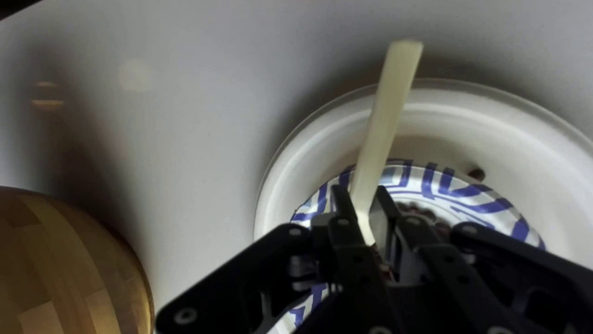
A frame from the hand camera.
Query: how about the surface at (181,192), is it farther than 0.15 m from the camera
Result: Yes.
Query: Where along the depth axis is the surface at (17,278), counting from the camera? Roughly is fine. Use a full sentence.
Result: Relative to the camera, the surface at (17,278) sits at a depth of 0.21 m.
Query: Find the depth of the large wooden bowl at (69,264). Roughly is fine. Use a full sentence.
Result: The camera sees the large wooden bowl at (69,264) at a depth of 0.24 m.
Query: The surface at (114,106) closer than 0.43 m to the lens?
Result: Yes.
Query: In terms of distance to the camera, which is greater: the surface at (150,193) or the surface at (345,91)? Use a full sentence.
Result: Comparing the surface at (150,193) with the surface at (345,91), the object at greater depth is the surface at (150,193).
